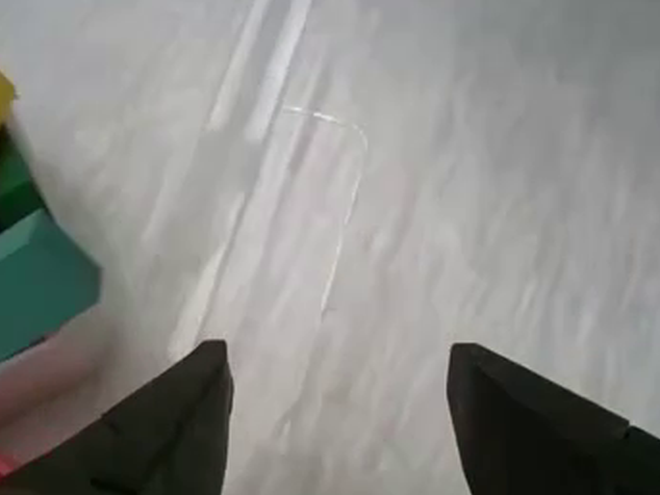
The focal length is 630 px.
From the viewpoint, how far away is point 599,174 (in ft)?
0.88

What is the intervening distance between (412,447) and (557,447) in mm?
157

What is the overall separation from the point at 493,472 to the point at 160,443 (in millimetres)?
47

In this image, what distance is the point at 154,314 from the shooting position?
23.0 cm

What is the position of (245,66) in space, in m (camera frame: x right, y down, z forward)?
(-0.038, -0.079, 0.273)

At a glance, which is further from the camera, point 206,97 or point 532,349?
point 206,97

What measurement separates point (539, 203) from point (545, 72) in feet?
0.21

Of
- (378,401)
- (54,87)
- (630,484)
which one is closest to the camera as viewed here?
(630,484)

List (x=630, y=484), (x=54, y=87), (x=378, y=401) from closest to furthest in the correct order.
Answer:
1. (x=630, y=484)
2. (x=378, y=401)
3. (x=54, y=87)

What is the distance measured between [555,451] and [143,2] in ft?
0.90

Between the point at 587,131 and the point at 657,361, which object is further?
the point at 587,131

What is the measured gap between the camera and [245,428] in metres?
0.22

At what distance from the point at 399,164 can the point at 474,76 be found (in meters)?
0.06

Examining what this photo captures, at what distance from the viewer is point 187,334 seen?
0.23m

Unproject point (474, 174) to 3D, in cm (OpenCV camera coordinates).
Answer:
(5.8, -3.0, 26.3)

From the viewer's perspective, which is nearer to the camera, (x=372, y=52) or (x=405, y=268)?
(x=405, y=268)

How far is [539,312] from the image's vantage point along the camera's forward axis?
0.799 ft

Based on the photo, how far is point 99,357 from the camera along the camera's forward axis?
0.21 m

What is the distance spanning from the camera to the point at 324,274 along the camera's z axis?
0.793 ft

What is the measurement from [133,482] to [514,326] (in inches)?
7.93

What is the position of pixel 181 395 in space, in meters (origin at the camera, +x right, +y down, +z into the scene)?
(-0.020, 0.020, 0.081)

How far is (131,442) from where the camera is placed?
68 mm

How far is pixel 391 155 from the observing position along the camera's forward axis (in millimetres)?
263
